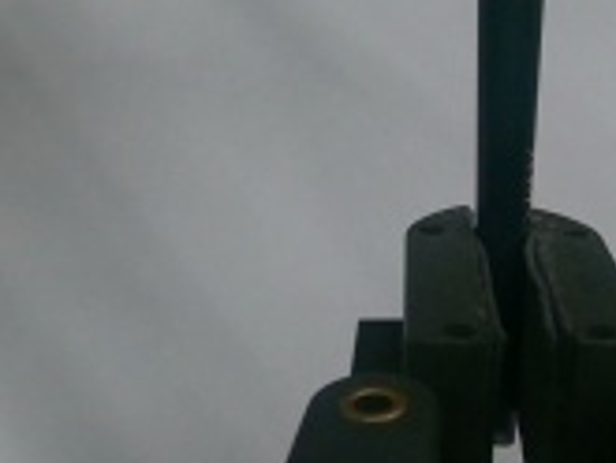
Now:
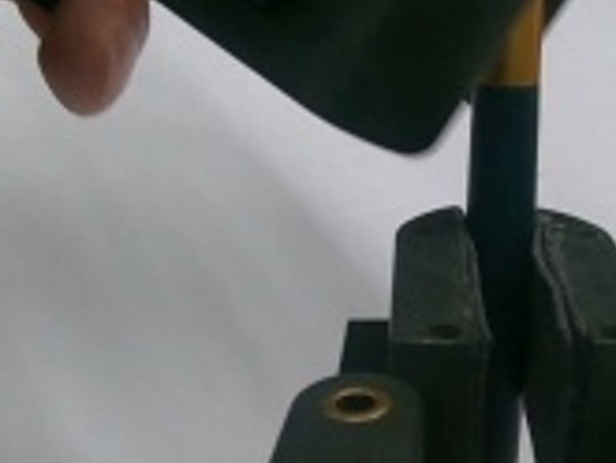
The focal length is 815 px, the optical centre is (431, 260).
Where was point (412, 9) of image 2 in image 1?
moved
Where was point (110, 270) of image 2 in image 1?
out of view
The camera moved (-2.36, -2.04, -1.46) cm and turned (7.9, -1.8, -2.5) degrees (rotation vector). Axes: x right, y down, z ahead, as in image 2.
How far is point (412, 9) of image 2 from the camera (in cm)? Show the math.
Same point in image 1: it moved, so can't triangulate
Depth by eye ~ 7.0 cm
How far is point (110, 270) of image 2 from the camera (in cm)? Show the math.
Same point in image 1: out of view, so can't triangulate
Depth by eye ~ 20.5 cm
